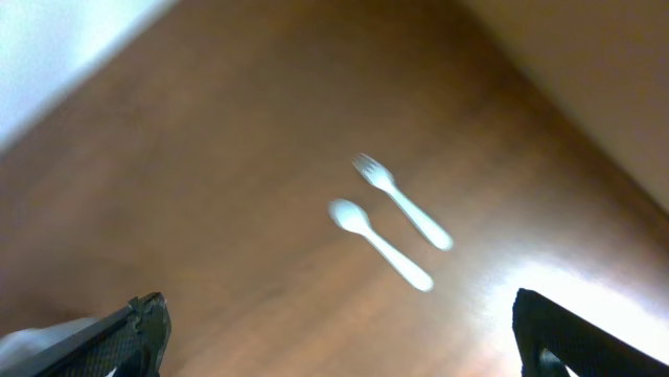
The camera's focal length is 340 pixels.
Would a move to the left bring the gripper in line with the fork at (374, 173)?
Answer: No.
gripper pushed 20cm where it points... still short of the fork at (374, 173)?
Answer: Yes.
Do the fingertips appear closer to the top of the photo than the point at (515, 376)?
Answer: Yes.
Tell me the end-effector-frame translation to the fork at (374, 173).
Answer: 5.4cm to the right, 9.6cm down, 33.9cm forward.
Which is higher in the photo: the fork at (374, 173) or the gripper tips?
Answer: The fork at (374, 173).
